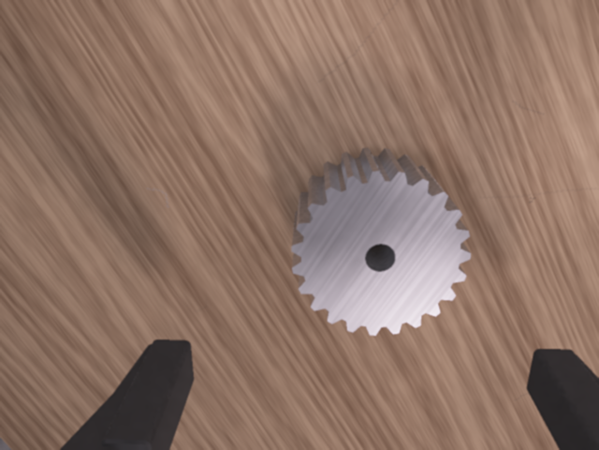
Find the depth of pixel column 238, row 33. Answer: 11.9 cm
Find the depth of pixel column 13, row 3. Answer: 11.8 cm
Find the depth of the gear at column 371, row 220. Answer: 11.0 cm
